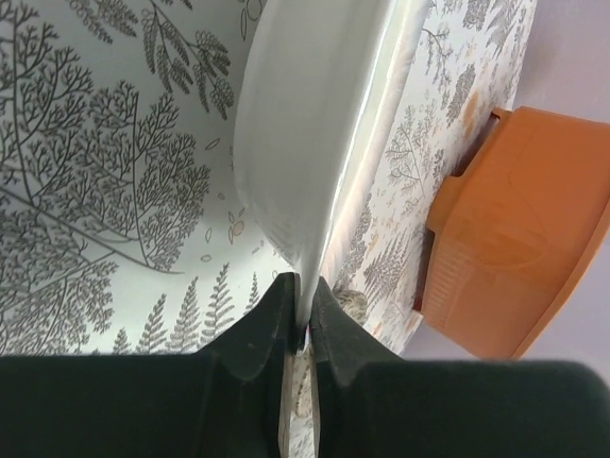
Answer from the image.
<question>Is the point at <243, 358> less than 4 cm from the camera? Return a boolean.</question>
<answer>False</answer>
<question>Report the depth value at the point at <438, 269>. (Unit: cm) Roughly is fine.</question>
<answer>56 cm</answer>
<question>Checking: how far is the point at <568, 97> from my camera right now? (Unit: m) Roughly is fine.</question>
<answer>0.62 m</answer>
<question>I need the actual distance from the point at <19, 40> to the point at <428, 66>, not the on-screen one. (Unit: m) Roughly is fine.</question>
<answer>0.27 m</answer>
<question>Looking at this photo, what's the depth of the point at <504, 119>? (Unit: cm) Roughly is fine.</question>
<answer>53 cm</answer>
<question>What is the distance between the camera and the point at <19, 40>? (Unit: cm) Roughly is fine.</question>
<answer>10 cm</answer>
